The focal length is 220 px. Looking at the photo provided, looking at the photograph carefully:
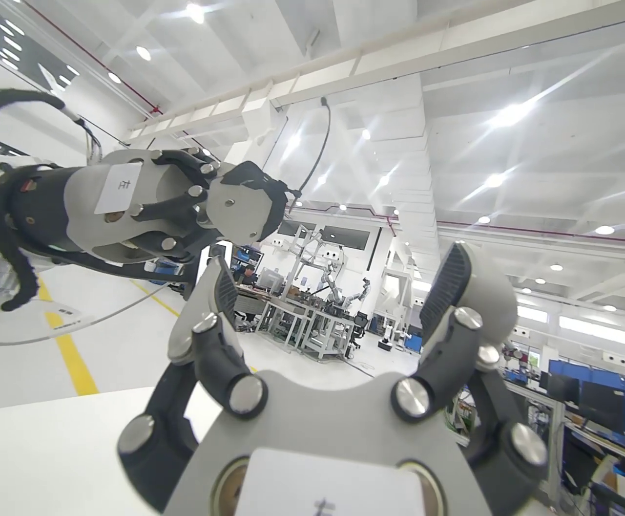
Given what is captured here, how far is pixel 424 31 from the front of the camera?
299.4cm

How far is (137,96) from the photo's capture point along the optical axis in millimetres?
5886

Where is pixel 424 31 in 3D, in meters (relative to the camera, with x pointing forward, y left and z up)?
(2.994, -1.283, 2.886)

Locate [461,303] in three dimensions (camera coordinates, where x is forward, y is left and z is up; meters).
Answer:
(0.075, -0.045, -0.022)

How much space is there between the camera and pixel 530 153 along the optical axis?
3.857m

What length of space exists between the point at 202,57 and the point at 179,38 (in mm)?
445

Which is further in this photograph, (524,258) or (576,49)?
(524,258)

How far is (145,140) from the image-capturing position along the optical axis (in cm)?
611.1

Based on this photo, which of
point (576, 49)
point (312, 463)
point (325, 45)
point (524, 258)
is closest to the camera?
point (312, 463)

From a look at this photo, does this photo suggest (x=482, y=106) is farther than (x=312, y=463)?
Yes

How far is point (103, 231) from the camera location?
0.122m

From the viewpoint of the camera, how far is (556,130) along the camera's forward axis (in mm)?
3439

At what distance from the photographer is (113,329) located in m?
2.220

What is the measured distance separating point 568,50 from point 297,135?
453.4 cm

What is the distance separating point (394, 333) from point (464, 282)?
282.69 inches

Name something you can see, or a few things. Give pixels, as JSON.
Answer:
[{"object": "zip tie", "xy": [327, 130]}]

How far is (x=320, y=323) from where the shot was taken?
4.009 meters

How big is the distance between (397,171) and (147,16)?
569.9cm
